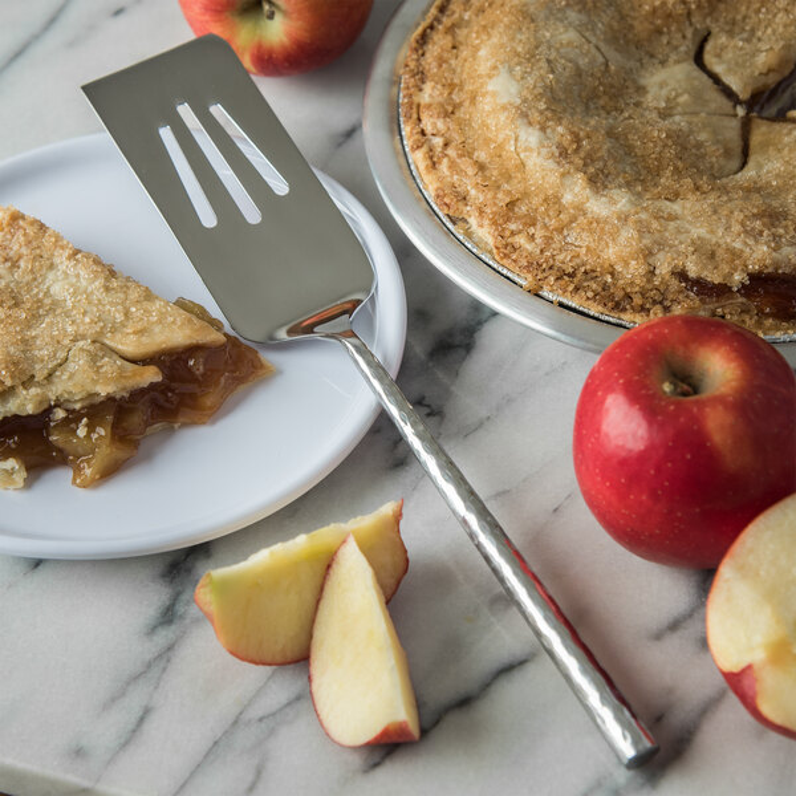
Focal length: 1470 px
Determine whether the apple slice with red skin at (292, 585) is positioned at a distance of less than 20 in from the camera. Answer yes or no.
yes
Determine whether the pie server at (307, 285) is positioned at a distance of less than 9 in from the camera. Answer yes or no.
no
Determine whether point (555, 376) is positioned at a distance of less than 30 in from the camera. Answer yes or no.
yes
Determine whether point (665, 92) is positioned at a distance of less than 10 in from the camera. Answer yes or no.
no
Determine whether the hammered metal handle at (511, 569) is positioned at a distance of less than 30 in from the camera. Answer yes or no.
yes
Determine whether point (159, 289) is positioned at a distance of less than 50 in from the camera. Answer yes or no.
yes
